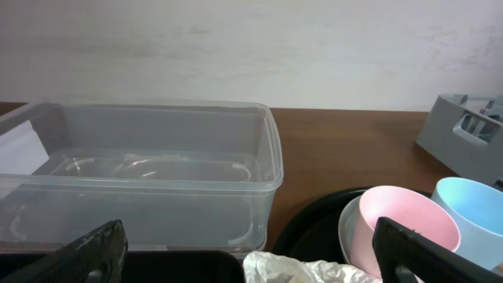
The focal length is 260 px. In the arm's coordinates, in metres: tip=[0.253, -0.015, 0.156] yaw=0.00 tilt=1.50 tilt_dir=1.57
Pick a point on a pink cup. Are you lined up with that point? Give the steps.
Pink cup: pixel (395, 203)
Spot straight below the gripper: below the picture
Error right in the picture ≈ 0.144 m
Error up in the picture ≈ 0.116 m
Picture right, in the arm's axes = (cos(yaw), sin(yaw)) = (cos(0.00), sin(0.00)) = (1.000, 0.000)
Picture up, in the arm's axes = (-sin(yaw), cos(yaw)) = (0.000, 1.000)
Move = error right × picture right + error up × picture up = 0.144 × (1.000, 0.000) + 0.116 × (0.000, 1.000) = (0.144, 0.116) m
Goal = tip + move = (0.253, -0.015) + (0.144, 0.116) = (0.397, 0.101) m
Distance to move = √(0.144² + 0.116²) = 0.185 m
Lined up (within 0.02 m)? 0.185 ≥ 0.02, so no
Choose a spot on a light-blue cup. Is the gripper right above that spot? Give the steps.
Light-blue cup: pixel (470, 200)
Spot straight below the gripper: below the picture
Error right in the picture ≈ 0.236 m
Error up in the picture ≈ 0.133 m
Picture right, in the arm's axes = (cos(yaw), sin(yaw)) = (cos(0.00), sin(0.00)) = (1.000, 0.000)
Picture up, in the arm's axes = (-sin(yaw), cos(yaw)) = (0.000, 1.000)
Move = error right × picture right + error up × picture up = 0.236 × (1.000, 0.000) + 0.133 × (0.000, 1.000) = (0.236, 0.133) m
Goal = tip + move = (0.253, -0.015) + (0.236, 0.133) = (0.489, 0.118) m
Distance to move = √(0.236² + 0.133²) = 0.271 m
Lined up (within 0.02 m)? 0.271 ≥ 0.02, so no
